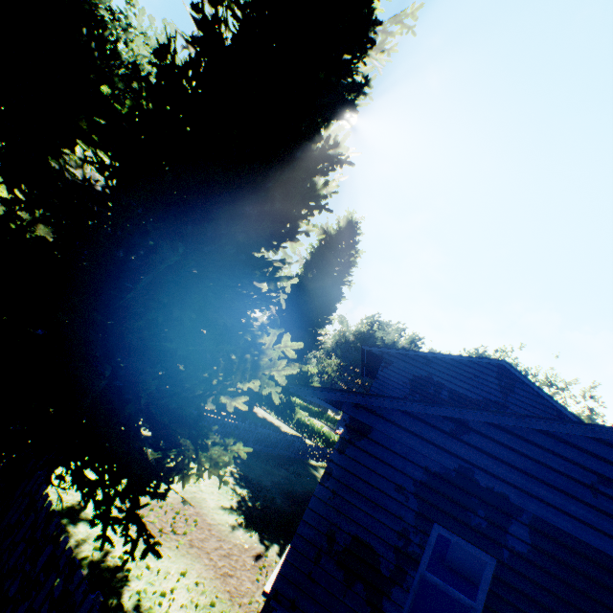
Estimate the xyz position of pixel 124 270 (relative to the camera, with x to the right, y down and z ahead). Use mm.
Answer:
(-3303, -654, 5578)

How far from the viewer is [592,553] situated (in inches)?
194

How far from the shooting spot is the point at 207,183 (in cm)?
618

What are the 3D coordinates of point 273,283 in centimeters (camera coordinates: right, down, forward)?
(-61, -44, 570)

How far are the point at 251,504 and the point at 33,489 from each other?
317 inches

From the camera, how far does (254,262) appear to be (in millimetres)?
5598

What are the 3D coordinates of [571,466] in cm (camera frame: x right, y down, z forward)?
(464, 281, 537)

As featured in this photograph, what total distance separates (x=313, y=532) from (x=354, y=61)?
11.2m

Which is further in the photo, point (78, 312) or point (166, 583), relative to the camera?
point (166, 583)

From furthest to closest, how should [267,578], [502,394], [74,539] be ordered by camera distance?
[502,394] → [267,578] → [74,539]

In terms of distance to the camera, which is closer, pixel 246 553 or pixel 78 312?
pixel 78 312

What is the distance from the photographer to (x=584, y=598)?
4.77m

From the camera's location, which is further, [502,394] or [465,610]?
[502,394]

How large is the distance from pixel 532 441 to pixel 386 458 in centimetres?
264

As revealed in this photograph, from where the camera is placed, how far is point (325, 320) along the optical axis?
110ft

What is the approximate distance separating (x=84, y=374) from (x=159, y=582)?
495 centimetres

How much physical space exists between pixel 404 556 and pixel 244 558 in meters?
4.77

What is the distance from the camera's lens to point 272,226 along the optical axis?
590 cm

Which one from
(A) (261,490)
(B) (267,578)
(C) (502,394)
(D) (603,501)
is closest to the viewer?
(D) (603,501)

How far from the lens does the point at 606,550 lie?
16.1 ft

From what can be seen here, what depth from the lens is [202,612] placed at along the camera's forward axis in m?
5.75

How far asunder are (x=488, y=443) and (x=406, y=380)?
10276mm

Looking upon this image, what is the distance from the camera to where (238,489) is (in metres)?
11.9
